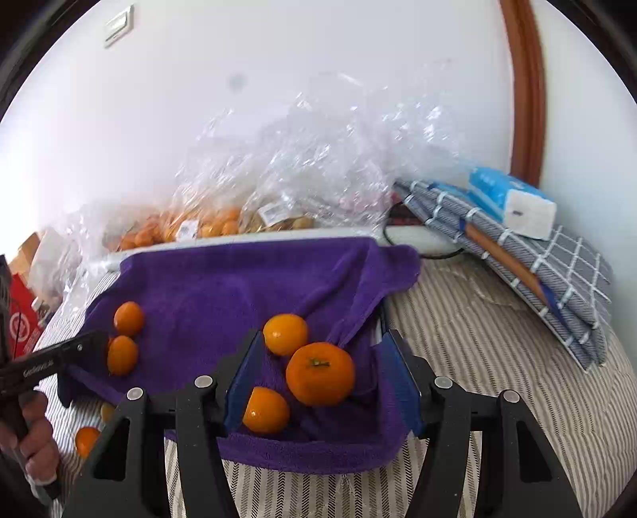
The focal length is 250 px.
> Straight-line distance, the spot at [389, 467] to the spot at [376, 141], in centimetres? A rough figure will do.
29 cm.
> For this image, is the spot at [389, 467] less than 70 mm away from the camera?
No.
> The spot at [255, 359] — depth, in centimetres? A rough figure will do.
10 cm.
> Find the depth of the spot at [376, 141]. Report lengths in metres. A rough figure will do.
0.23 m.
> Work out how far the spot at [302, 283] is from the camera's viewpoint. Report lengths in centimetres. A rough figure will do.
24 cm.
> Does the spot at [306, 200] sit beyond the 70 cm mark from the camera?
No.
